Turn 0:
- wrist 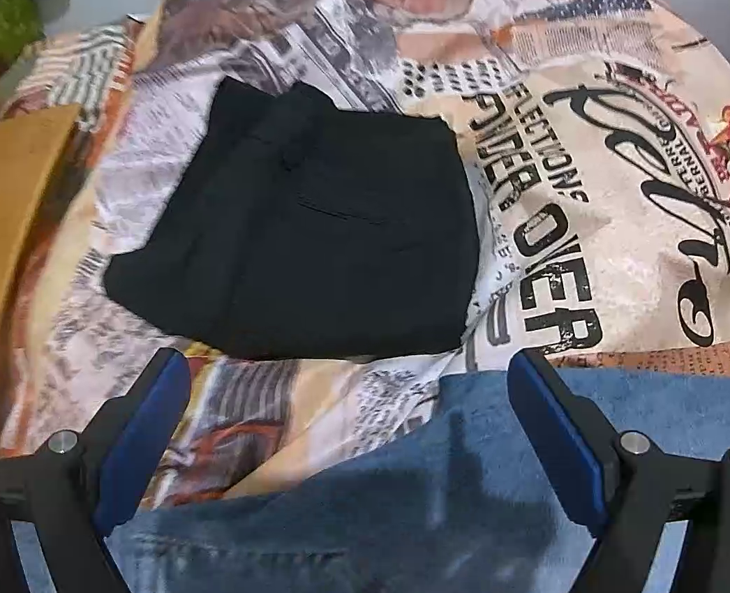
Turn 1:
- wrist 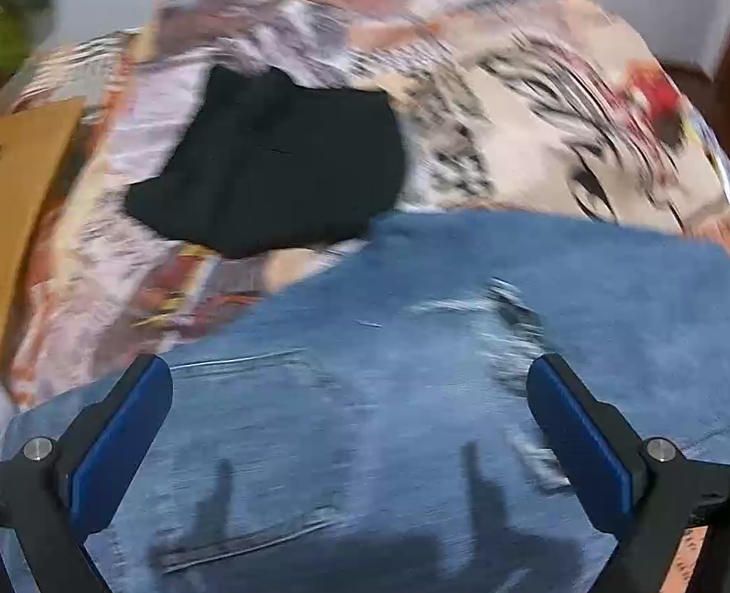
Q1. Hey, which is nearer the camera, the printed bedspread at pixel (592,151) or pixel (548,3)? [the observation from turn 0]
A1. The printed bedspread at pixel (592,151).

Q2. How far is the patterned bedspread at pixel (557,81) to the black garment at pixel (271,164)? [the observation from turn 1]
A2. 31.3 cm.

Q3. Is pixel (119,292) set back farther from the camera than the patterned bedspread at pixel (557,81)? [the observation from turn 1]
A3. No.

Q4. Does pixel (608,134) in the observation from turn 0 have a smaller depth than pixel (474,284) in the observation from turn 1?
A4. No.

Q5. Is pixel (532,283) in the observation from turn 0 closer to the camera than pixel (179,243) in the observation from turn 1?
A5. Yes.

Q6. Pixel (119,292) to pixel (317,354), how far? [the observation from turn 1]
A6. 17.3 cm.

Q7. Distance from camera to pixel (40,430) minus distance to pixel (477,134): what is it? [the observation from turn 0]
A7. -16.4 cm.

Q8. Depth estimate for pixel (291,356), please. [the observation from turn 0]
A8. 28.8 cm.

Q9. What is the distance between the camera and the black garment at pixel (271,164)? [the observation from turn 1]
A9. 40.6 cm.

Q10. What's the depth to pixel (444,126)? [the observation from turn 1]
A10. 37.3 cm.

